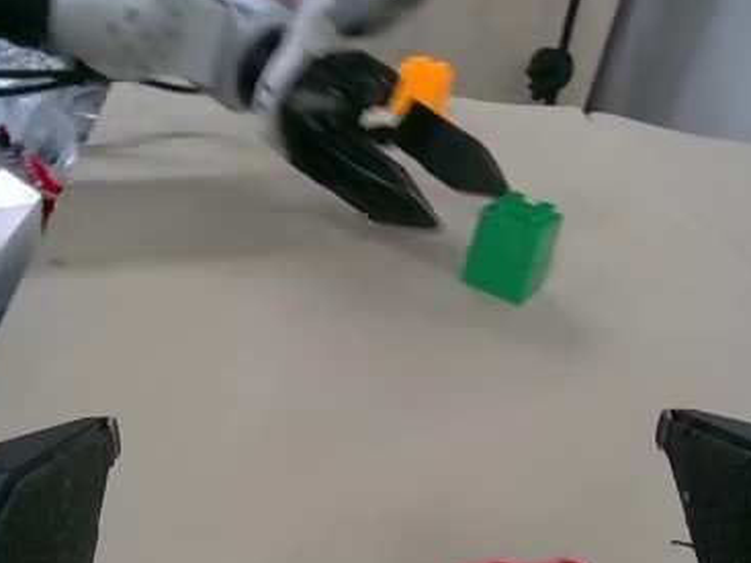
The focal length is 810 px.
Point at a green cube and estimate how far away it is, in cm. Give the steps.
Location: (506, 265)
Edge pixels: (496, 295), (527, 201)
Size in the image = sqrt((527 - 496)**2 + (295 - 201)**2) = 99 px
Actual size ~ 4.4 cm
Distance = focal length * actual size / size in the image = 810 * 4.4 / 99 = 36.0 cm
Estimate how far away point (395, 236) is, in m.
0.416
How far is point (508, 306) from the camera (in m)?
0.371
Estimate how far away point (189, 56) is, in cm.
39.2
